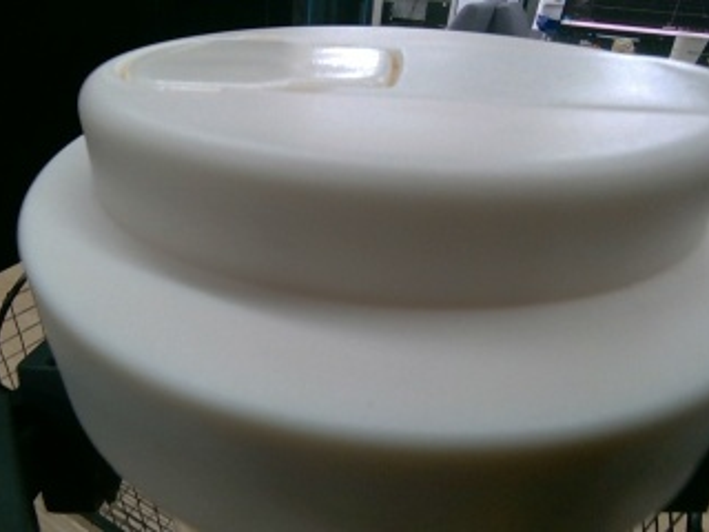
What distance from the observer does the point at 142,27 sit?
2.681 feet

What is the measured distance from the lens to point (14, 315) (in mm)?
415

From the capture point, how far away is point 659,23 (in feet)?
6.495

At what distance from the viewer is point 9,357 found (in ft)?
1.295

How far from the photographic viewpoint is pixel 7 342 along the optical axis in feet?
1.338
